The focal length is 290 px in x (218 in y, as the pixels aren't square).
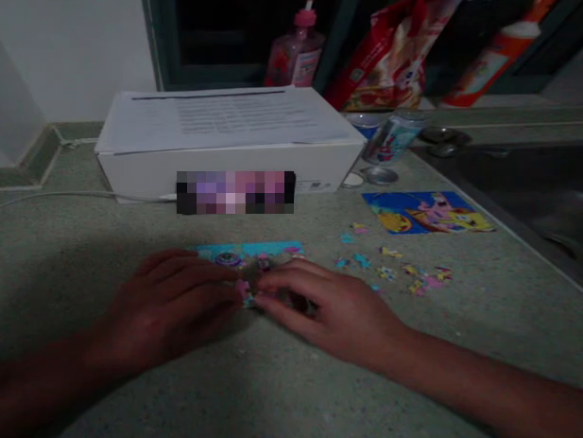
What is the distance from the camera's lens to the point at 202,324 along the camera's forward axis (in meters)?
0.240

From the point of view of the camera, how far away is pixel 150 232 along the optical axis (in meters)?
0.371

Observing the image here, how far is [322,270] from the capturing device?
10.84 inches

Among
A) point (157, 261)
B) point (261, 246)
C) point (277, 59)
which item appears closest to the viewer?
point (157, 261)

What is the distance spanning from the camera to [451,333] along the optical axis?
36.2 cm

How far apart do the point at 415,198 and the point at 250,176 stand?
10.52 inches

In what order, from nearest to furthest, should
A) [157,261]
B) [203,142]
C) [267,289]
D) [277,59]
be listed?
1. [157,261]
2. [267,289]
3. [203,142]
4. [277,59]

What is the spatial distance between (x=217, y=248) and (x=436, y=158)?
0.488 m

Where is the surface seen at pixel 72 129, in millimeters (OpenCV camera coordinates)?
(-421, -231, 470)

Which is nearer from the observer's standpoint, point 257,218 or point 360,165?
point 257,218

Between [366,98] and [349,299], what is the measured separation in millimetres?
522

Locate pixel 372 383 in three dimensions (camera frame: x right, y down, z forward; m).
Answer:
(0.066, 0.191, 0.307)

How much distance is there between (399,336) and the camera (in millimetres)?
270

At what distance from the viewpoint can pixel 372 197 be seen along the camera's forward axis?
0.505m

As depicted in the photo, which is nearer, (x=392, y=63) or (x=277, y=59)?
(x=277, y=59)

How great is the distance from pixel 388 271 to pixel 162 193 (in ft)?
1.034

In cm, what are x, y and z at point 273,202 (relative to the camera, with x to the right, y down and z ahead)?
(-2.7, -3.2, 43.7)

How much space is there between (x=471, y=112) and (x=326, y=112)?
19.61 inches

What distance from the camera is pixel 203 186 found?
398 mm

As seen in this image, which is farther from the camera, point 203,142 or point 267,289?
point 203,142

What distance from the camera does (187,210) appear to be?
394mm

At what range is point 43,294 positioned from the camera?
278 millimetres

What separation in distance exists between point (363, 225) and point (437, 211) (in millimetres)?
129
